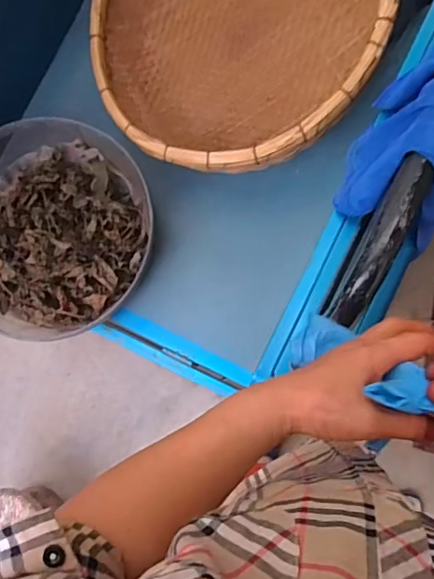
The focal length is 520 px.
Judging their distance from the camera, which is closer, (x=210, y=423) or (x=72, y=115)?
(x=210, y=423)

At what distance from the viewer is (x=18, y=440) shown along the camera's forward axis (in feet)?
4.25

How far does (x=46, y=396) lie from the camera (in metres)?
1.28

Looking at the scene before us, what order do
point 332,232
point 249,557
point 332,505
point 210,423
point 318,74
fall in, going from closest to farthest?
point 249,557 < point 332,505 < point 210,423 < point 332,232 < point 318,74

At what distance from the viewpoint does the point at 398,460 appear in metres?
1.21

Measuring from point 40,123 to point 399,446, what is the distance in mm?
1038

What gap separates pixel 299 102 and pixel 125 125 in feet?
1.02

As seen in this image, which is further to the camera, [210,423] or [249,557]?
[210,423]

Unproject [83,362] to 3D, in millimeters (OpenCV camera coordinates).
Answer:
(-350, 192, 1332)

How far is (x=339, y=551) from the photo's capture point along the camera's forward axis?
0.810ft

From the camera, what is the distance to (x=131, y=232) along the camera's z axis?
93.1cm

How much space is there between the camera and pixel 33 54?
3.372 feet

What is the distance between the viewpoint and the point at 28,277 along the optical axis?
0.93m

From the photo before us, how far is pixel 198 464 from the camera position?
0.34 meters

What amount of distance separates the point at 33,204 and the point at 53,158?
0.325 ft

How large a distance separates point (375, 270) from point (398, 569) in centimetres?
31.7

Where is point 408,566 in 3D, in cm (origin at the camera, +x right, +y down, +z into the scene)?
(9.0, 13.1, 24.4)

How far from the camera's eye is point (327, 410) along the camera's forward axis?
35.2 centimetres

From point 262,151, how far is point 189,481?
1.958ft

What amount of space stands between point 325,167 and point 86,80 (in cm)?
51.6

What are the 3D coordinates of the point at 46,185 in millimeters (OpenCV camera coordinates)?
(-317, -190, 957)

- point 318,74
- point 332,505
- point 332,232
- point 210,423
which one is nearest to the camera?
point 332,505

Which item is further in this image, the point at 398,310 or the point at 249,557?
the point at 398,310
